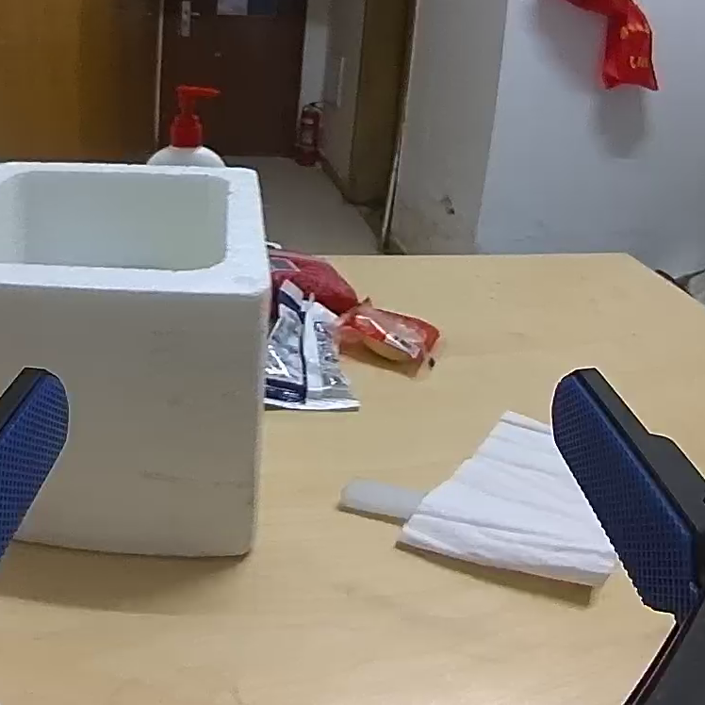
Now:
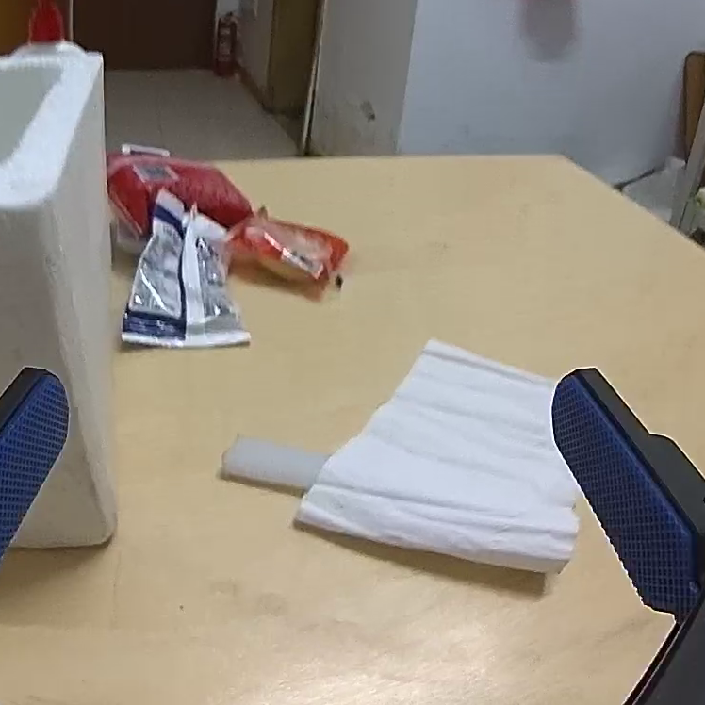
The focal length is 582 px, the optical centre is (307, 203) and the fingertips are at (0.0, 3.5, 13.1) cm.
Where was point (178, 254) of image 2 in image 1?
[299, 333]
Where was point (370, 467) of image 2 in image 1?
[457, 503]
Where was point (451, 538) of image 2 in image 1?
[519, 555]
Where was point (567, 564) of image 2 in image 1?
[609, 578]
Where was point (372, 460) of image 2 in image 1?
[459, 498]
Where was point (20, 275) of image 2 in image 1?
[240, 342]
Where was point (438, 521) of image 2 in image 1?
[509, 542]
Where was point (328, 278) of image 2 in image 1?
[423, 359]
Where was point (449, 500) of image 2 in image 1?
[517, 527]
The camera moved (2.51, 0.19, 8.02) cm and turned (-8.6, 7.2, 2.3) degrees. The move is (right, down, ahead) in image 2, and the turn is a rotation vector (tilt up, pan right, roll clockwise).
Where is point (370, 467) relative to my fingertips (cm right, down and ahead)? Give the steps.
Same point in image 1: (457, 503)
Lens distortion: too large to triangulate
Estimated depth: about 24.3 cm
Right of the camera: about 2.9 cm
Down from the camera: about 11.9 cm
From the fingertips = (right, down, depth) - fingertips = (2.9, 11.9, 24.3) - (0.0, 3.5, 13.1) = (2.9, 8.4, 11.2) cm
Would the fingertips close on that exact spot? no
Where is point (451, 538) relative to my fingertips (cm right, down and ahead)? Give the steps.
Same point in image 1: (519, 555)
Lens distortion: too large to triangulate
Estimated depth: about 20.6 cm
Right of the camera: about 5.9 cm
Down from the camera: about 13.8 cm
From the fingertips = (right, down, depth) - fingertips = (5.9, 13.8, 20.6) - (0.0, 3.5, 13.1) = (5.9, 10.3, 7.5) cm
Would the fingertips close on that exact spot? no
